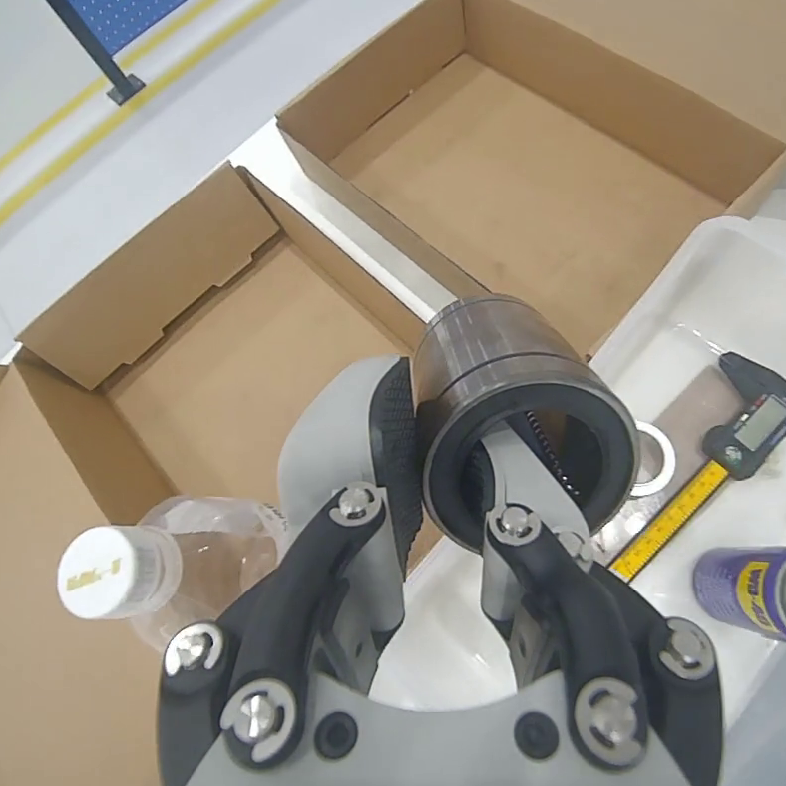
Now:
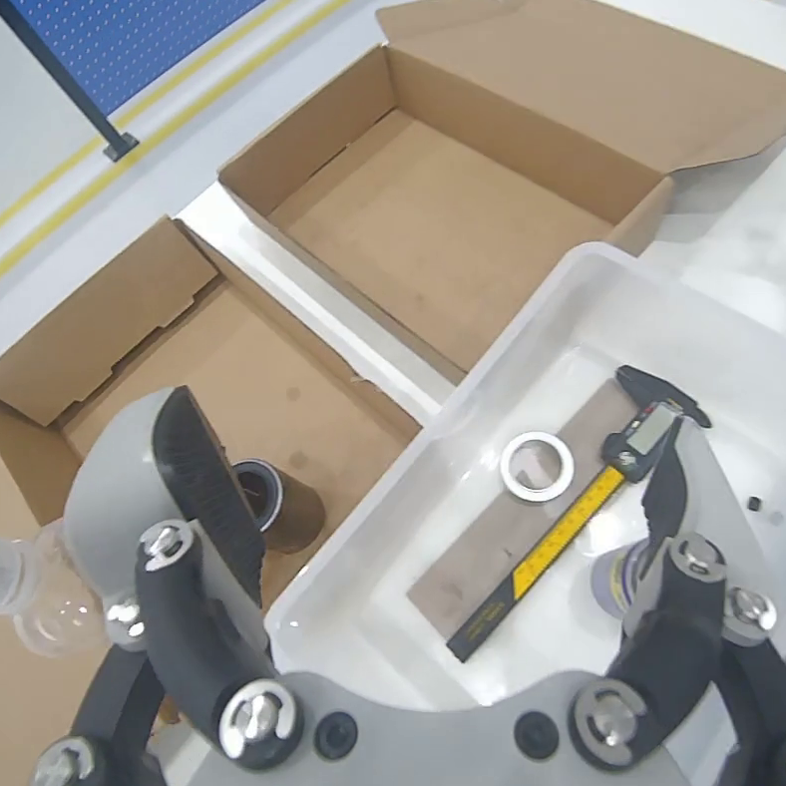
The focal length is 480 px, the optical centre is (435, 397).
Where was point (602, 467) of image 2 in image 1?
[705, 461]
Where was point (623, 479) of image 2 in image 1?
[727, 475]
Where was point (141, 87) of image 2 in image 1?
[148, 25]
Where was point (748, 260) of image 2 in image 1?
out of view
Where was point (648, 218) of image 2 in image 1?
[763, 192]
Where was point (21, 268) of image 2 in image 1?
[24, 216]
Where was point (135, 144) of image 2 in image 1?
[140, 86]
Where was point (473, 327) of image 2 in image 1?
[558, 302]
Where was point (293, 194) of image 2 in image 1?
[352, 143]
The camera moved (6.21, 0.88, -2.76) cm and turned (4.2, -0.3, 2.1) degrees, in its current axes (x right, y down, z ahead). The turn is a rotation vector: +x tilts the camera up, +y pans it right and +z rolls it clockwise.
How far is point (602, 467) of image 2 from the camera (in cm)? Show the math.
In image 1: (705, 461)
Lens distortion: small
With the camera's turn undone = (705, 461) rotated by (-4.2, 0.3, -2.1) degrees = (714, 487)
Disparity in x = 714 − 602 = 112 px
Pixels from centre = 714 − 435 = 279 px
Depth = (focal length × move right − pixels from centre × move ahead) ÷ disparity = (480 × 6.21 − 279 × (-2.76)) ÷ 112 = (2980.8 − (-770.04)) ÷ 112 = 3750.84 ÷ 112 = 33.5 cm
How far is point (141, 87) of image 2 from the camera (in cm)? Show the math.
In image 1: (148, 25)
Lens distortion: too large to triangulate
Estimated depth ≈ 189.6 cm
